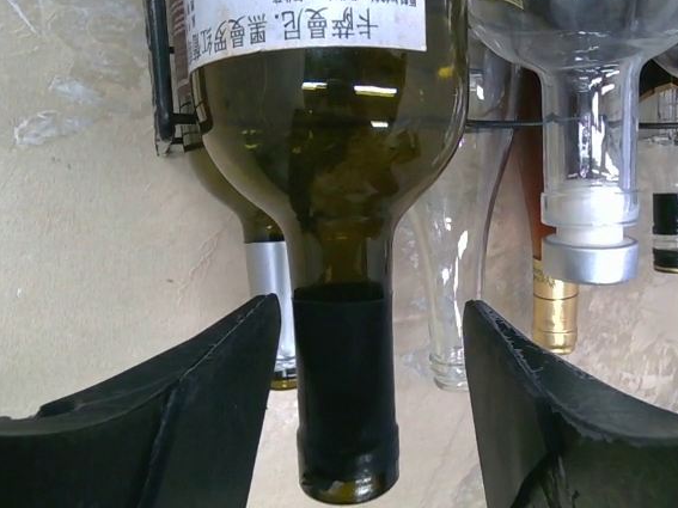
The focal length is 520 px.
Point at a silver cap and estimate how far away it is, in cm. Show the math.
Location: (585, 265)
Opposite edges: (541, 259), (636, 262)
Span in pixels = √((636 − 541)² + (262 − 259)²) = 95 px
Physical span ≈ 3.1 cm
Depth = focal length × physical span / span in pixels = 520 × 3.1 / 95 = 17.0 cm
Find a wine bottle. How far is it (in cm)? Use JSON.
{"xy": [268, 271], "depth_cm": 22.7}
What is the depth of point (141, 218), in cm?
25.6
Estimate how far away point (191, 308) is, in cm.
27.0
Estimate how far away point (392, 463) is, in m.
0.145
